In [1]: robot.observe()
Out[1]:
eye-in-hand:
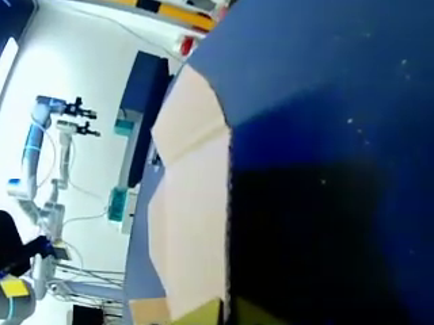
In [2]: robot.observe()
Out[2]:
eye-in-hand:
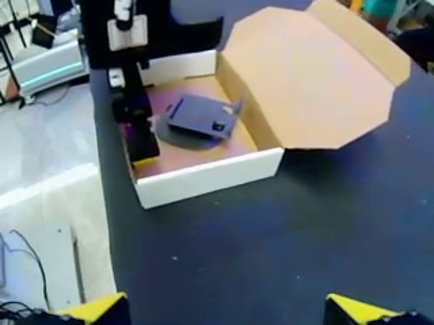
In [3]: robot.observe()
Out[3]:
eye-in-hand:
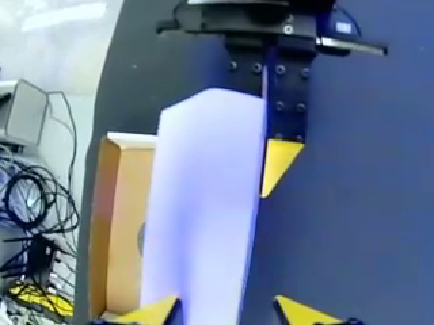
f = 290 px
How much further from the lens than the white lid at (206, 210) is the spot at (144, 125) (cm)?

19

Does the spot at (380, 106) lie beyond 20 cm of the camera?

yes

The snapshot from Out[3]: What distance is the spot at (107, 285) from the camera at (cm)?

27

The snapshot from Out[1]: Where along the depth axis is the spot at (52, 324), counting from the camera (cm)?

258

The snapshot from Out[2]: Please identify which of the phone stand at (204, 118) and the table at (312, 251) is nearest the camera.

table

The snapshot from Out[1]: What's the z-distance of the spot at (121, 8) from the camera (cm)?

297

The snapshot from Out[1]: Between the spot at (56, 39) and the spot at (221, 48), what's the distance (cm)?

349

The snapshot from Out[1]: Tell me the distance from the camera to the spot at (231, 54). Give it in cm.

34

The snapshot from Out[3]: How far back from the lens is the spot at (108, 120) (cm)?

30

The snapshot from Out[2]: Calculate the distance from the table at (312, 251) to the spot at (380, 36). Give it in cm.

28

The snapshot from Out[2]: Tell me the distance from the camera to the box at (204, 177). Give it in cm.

26

